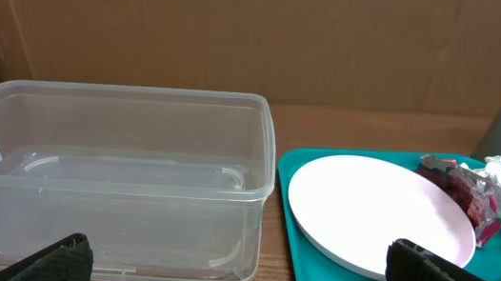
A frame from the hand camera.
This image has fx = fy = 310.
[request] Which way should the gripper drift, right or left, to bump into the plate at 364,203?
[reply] right
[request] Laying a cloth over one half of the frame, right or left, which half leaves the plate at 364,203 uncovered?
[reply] left
